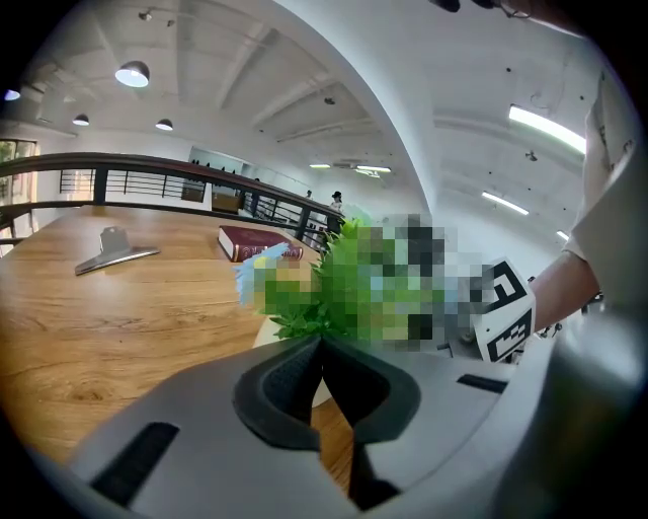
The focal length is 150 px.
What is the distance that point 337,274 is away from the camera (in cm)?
11.3

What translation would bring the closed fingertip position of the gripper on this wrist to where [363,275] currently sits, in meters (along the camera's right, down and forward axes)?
(0.024, -0.042, -0.001)

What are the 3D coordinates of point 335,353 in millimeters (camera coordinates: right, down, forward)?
(9, 56, 82)

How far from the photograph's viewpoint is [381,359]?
0.06 metres

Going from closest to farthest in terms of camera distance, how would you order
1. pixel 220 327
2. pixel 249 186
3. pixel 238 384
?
pixel 238 384, pixel 220 327, pixel 249 186

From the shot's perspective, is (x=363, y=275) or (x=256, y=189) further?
(x=256, y=189)

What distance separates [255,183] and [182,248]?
0.63 m

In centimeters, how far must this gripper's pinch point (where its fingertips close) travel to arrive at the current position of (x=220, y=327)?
15.0

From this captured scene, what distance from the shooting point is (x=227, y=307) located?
0.20 metres

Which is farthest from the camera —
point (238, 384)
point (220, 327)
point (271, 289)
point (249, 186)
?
point (249, 186)

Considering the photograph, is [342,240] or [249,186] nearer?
[342,240]

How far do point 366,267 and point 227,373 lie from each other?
0.338 ft

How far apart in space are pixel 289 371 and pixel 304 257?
482 mm

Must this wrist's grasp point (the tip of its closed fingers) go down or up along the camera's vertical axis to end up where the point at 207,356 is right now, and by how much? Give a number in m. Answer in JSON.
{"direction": "down", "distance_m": 0.049}

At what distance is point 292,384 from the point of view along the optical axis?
0.219 feet

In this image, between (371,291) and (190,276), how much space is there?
0.29 meters

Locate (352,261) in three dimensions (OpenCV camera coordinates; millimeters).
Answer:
(23, 1, 110)

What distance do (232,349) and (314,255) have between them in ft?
1.58

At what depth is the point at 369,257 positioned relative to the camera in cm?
10.9

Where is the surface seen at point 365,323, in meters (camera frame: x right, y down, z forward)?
(0.033, 0.049, 0.108)

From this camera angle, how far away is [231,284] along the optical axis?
0.832 ft

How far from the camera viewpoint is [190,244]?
32.0cm

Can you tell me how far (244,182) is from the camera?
72.3 cm

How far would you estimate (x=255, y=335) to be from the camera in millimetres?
179

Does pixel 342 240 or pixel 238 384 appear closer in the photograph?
pixel 238 384

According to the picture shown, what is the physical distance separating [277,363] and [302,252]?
436 mm

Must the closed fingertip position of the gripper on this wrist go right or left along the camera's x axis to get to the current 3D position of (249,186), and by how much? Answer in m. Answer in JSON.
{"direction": "left", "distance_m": 0.400}
